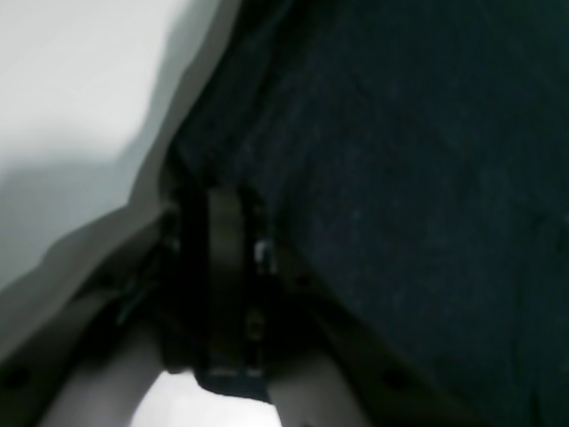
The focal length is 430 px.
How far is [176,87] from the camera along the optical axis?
0.126 meters

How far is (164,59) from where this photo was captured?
0.412ft

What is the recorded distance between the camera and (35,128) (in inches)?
4.04

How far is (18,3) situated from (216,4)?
60 millimetres

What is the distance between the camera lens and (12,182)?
0.098 metres

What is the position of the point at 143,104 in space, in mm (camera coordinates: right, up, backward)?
(-41, 32, -120)

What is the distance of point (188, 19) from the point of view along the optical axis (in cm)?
13.2

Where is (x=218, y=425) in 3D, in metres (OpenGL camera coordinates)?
(-0.019, -0.060, -0.120)

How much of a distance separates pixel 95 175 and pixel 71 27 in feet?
0.138

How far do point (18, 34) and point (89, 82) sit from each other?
0.021 metres

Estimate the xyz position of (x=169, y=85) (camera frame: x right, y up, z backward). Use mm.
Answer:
(-34, 38, -125)

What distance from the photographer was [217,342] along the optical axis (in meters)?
0.094

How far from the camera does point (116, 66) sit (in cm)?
11.7

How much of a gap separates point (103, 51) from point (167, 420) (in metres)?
0.104

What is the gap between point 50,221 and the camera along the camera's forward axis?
0.102 meters

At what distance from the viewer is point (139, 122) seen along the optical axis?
0.389 feet
